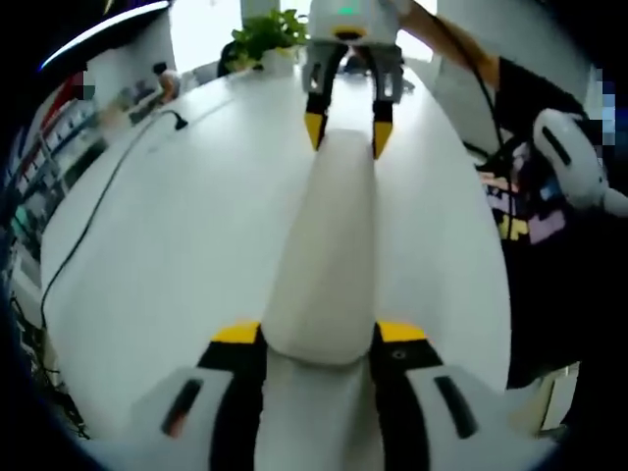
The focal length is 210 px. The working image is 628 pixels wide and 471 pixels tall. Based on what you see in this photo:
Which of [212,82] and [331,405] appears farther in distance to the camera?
[212,82]

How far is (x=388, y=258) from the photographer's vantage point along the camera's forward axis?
6.04 inches

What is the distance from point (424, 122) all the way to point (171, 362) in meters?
0.53

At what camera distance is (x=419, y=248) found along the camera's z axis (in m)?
0.16

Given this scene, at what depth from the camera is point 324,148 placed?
0.20 meters

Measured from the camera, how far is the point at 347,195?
14.8 centimetres

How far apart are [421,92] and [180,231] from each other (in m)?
0.85

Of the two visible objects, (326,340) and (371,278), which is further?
(371,278)

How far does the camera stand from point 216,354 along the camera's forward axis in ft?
0.22

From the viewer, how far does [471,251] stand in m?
0.16

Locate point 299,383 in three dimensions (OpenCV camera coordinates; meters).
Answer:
(-0.013, 0.091, 0.098)

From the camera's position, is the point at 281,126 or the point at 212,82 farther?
the point at 212,82

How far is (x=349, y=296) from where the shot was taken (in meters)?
0.10

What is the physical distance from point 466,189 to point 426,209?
9.1 centimetres

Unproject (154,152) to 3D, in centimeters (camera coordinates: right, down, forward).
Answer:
(-34.0, -16.1, 29.0)

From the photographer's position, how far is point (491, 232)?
0.564ft

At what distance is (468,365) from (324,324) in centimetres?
11.9
